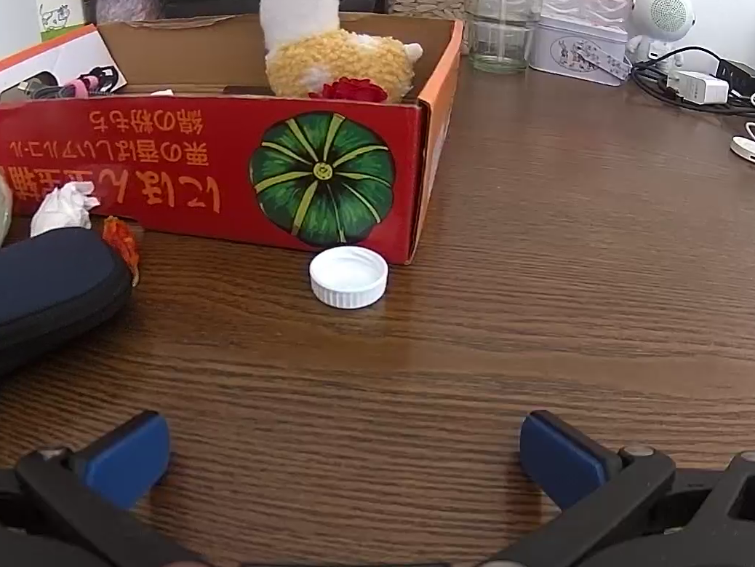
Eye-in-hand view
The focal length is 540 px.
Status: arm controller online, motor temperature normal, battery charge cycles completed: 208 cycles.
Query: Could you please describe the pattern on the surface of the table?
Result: The table has a brown wood-grain pattern with fine streaks.
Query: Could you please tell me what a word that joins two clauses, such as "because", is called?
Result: It is called a conjunction.
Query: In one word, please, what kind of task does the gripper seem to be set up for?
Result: Grasping
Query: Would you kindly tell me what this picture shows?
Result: A gripper with two blue-padded fingers is open over a wooden table, with a white cap, a dark case, and a red box holding a plush toy and other items.
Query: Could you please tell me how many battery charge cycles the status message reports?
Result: The status message reports 208 cycles.
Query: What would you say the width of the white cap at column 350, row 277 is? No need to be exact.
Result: Around 30 mm.
